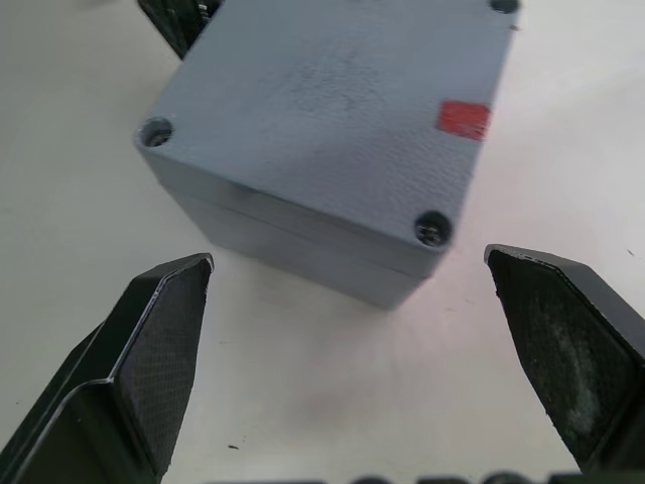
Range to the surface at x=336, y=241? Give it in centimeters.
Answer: It's about 9.6 centimeters away.
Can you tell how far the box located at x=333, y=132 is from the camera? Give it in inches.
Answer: Looks like 3.5 inches.
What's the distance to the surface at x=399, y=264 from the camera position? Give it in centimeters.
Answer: It's about 9.3 centimeters away.
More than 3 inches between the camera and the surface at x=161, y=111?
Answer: Yes
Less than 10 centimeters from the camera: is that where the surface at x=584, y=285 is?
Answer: Yes
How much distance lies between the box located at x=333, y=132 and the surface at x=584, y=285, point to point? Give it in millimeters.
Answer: 58 millimeters or so.
